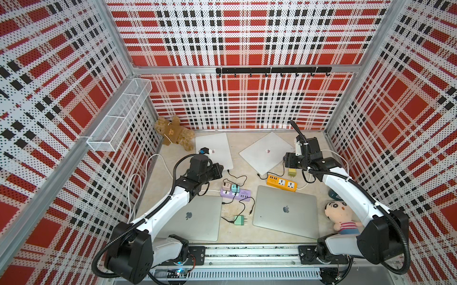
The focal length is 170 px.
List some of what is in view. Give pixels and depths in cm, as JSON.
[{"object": "green charger adapter", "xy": [240, 220], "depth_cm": 82.8}, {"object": "black charger cable", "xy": [241, 200], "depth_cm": 87.9}, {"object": "silver apple laptop", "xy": [287, 211], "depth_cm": 86.2}, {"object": "white wire mesh shelf", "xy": [112, 127], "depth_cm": 72.5}, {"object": "purple power strip", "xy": [243, 194], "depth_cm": 90.2}, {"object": "brown teddy bear", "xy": [172, 131], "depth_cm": 111.7}]
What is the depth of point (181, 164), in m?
0.72
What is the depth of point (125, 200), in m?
0.88
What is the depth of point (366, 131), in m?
0.91
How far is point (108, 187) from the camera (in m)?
0.76
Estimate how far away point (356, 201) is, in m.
0.47
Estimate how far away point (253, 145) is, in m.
1.14
